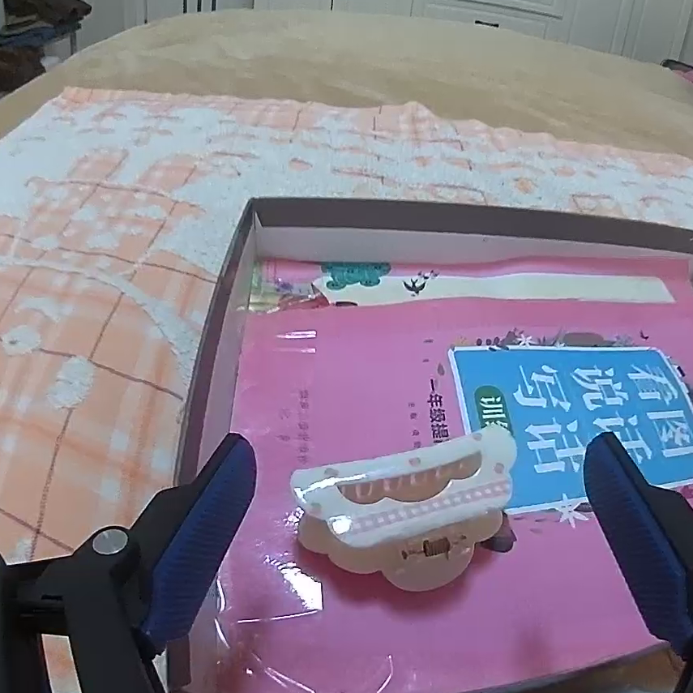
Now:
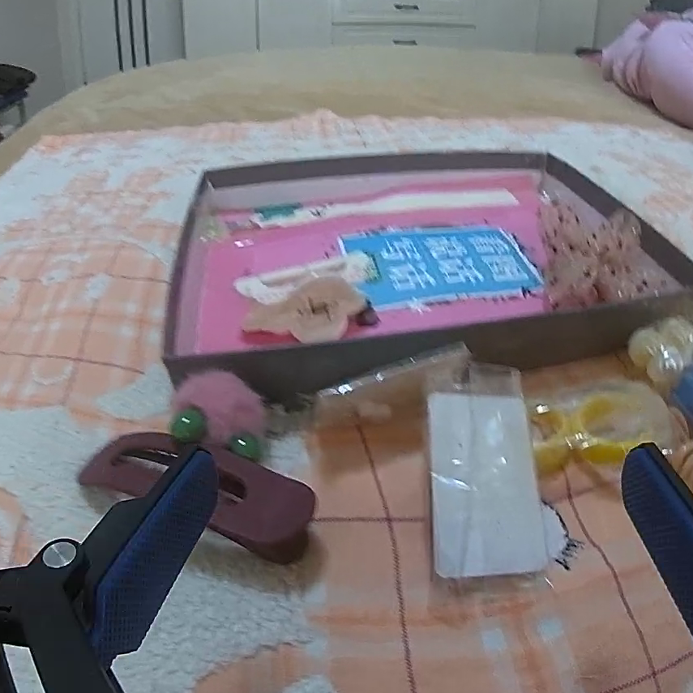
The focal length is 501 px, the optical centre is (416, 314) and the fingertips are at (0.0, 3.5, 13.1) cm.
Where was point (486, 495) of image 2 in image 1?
out of view
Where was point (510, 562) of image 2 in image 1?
out of view
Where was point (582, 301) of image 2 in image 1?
out of view
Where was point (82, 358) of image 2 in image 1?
[41, 530]
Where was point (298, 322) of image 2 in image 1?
[398, 564]
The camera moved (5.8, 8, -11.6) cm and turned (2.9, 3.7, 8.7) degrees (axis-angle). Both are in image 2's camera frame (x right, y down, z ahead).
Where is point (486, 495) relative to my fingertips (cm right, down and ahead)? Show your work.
In image 1: out of view, so can't triangulate
Depth: about 16.6 cm
Right of the camera: about 2.5 cm
Down from the camera: about 6.3 cm
Offset = (right, down, depth) - fingertips = (2.5, 6.3, 16.6) - (0.0, 3.5, 13.1) = (2.5, 2.8, 3.5) cm
Would closing now pinch that exact spot? no
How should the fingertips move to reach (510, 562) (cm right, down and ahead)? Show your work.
In image 1: out of view, so can't triangulate
Depth: about 15.3 cm
Right of the camera: about 3.2 cm
Down from the camera: about 8.4 cm
Offset = (right, down, depth) - fingertips = (3.2, 8.4, 15.3) - (0.0, 3.5, 13.1) = (3.2, 4.9, 2.2) cm
Would closing now pinch that exact spot? no
